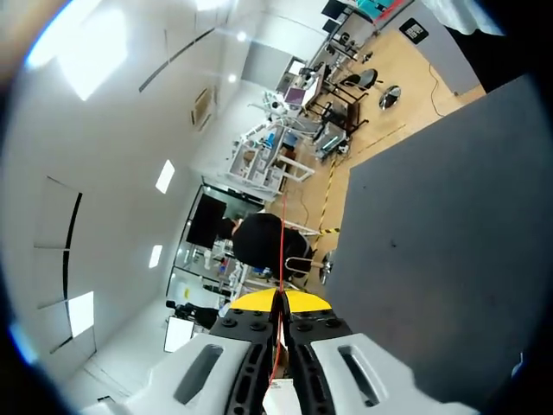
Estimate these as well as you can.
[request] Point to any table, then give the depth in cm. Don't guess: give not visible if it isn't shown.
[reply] (433,217), 24 centimetres
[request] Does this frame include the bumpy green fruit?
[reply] nope
